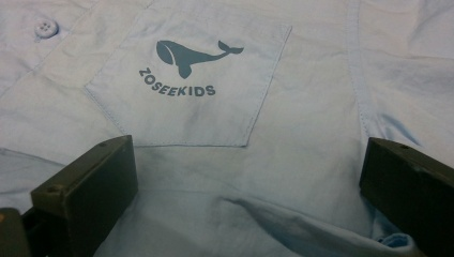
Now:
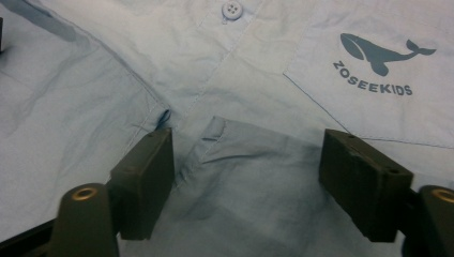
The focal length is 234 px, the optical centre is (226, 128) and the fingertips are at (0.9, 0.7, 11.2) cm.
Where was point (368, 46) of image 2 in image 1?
[181, 50]
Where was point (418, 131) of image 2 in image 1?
[207, 132]
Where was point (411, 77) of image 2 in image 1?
[217, 77]
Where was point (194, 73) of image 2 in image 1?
out of view
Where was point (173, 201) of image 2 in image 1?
out of view
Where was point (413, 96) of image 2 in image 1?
[216, 96]
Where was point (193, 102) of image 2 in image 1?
out of view
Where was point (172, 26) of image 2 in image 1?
out of view
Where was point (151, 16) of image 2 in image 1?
out of view
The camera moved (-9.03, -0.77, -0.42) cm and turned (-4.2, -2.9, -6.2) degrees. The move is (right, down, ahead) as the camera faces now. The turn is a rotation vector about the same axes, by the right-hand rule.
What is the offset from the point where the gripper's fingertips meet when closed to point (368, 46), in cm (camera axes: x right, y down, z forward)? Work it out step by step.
In image 1: (181, 50)
Lens distortion: small
Corrected for the turn = (181, 50) rotated by (4.2, 2.9, 6.2) degrees = (202, 27)
Disparity in x = 202 - 368 = -166 px
Pixels from centre = 202 - 226 = -24 px
Depth = (focal length * move right - pixels from centre * move ahead) / disparity = (234 * (-9.03) - (-24) * (-0.42)) / (-166) = (-2113.02 - 10.08) / (-166) = -2123.1 / (-166) = 12.8 cm
Right of the camera = (x - centre x) * depth / focal length = (368 - 226) * 12.8 / 234 = 7.8 cm
Down from the camera = (y - centre y) * depth / focal length = (46 - 128) * 12.8 / 234 = -4.5 cm
Offset = (right, down, depth) - fingertips = (7.8, -4.5, 12.8) - (0.9, 0.7, 11.2) = (6.9, -5.2, 1.6) cm
Between the fingers? no
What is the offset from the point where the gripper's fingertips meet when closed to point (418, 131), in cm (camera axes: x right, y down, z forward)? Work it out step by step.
In image 1: (207, 132)
Lens distortion: small
Corrected for the turn = (207, 132) rotated by (4.2, 2.9, 6.2) degrees = (219, 113)
Disparity in x = 219 - 418 = -199 px
Pixels from centre = 219 - 226 = -7 px
Depth = (focal length * move right - pixels from centre * move ahead) / disparity = (234 * (-9.03) - (-7) * (-0.42)) / (-199) = (-2113.02 - 2.94) / (-199) = -2115.96 / (-199) = 10.6 cm
Right of the camera = (x - centre x) * depth / focal length = (418 - 226) * 10.6 / 234 = 8.7 cm
Down from the camera = (y - centre y) * depth / focal length = (131 - 128) * 10.6 / 234 = 0.1 cm
Offset = (right, down, depth) - fingertips = (8.7, 0.1, 10.6) - (0.9, 0.7, 11.2) = (7.8, -0.6, -0.6) cm
Between the fingers? no
